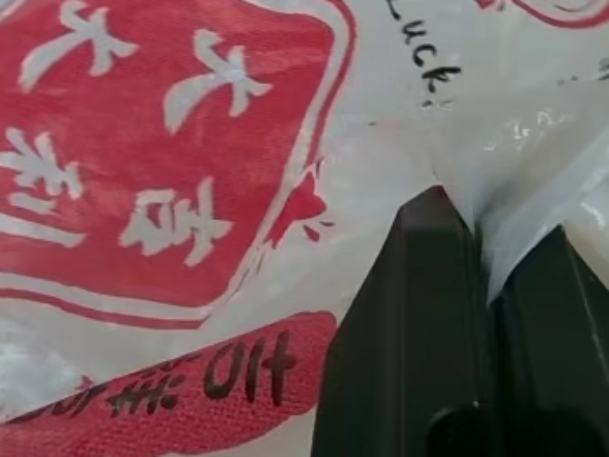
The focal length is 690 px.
(1) Where along the depth axis is the spot at (241, 112), counting from the camera?
Solution: Around 13.6 cm.
(2) camera to the plastic bag @ (187, 95) distance pls
Solution: Its depth is about 14.1 cm.
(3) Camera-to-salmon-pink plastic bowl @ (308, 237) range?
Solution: I don't see a salmon-pink plastic bowl.
